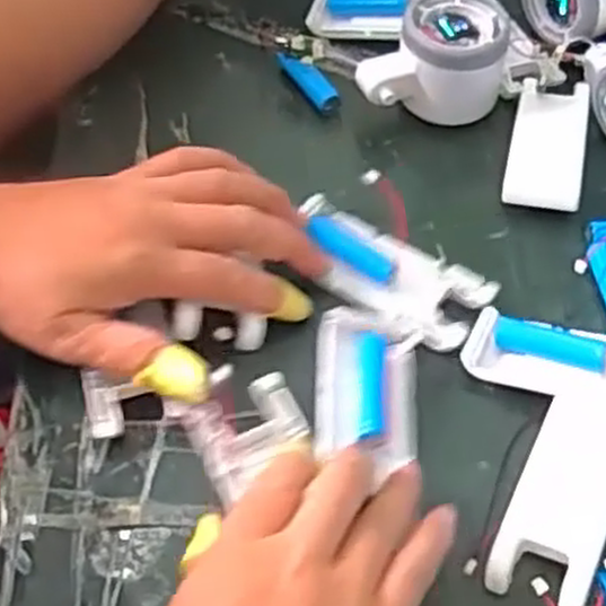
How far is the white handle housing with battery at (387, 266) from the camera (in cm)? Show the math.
Opposite edges: (299, 210), (493, 306)
Real span ~ 10.4 cm
Span in the image = sqrt((493 - 299)**2 + (306 - 210)**2) = 216 px
Focal length ~ 890 px
Depth = focal length * real span / span in the image = 890 * 10.4 / 216 = 42.9 cm
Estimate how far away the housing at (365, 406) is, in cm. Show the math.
Opposite edges: (378, 327), (378, 481)
Real span ~ 6.8 cm
Span in the image = 481 - 327 = 154 px
Depth = focal length * real span / span in the image = 890 * 6.8 / 154 = 39.3 cm
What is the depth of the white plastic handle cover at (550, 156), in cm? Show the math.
Opposite edges: (578, 81), (559, 213)
Real span ~ 7.3 cm
Span in the image = sqrt((578 - 559)**2 + (213 - 81)**2) = 133 px
Depth = focal length * real span / span in the image = 890 * 7.3 / 133 = 48.8 cm
